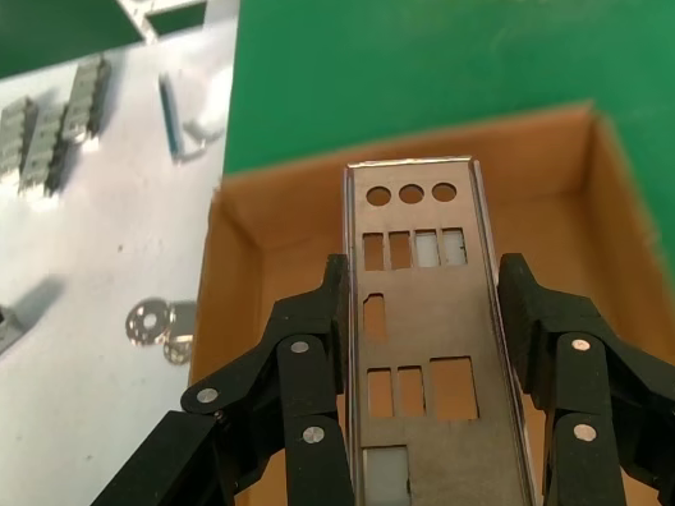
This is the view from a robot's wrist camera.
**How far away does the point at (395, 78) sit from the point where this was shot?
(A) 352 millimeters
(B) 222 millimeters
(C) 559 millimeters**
A

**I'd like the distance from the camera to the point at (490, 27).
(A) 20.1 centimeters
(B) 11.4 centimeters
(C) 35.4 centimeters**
C

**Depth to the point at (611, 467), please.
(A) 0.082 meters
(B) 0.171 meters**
A

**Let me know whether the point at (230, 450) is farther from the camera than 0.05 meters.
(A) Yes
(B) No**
A

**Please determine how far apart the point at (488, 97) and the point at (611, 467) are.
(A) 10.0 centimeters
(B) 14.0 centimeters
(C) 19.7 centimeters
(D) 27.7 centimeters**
D

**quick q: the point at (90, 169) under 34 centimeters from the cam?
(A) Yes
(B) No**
B

